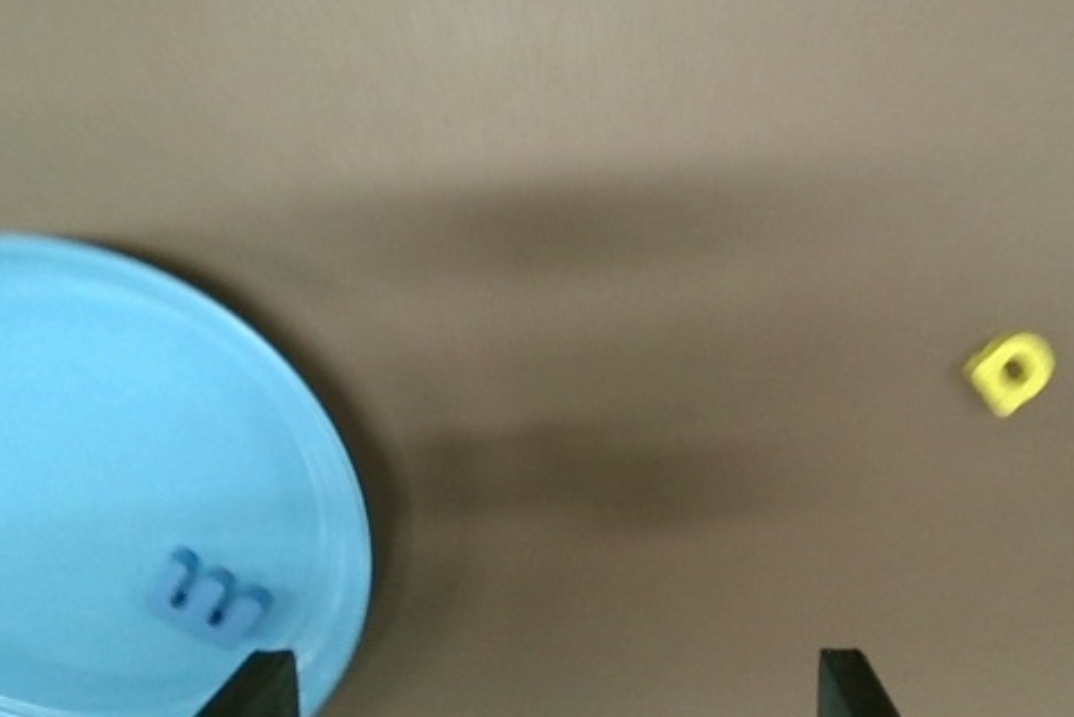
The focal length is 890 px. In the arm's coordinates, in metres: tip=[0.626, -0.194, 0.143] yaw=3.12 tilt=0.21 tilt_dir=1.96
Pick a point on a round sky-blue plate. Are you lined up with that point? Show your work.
Round sky-blue plate: pixel (39, 483)
Spot straight below the gripper: (549, 399)
Gap right in the picture: about -0.169 m
Gap up in the picture: about -0.017 m
Picture right, in the arm's axes = (cos(yaw), sin(yaw)) = (cos(3.12), sin(3.12)) = (-1.000, 0.022)
Picture up, in the arm's axes = (-sin(yaw), cos(yaw)) = (-0.022, -1.000)
Move = gap right * picture right + gap up * picture up = -0.169 * (-1.000, 0.022) + (-0.017) * (-0.022, -1.000) = (0.169, 0.013) m
Goal = tip + move = (0.626, -0.194) + (0.169, 0.013) = (0.795, -0.181) m
Length of the move = sqrt(0.169^2 + 0.013^2) = 0.169 m
Lined up (within 0.02 m)? 0.169 >= 0.02, so no
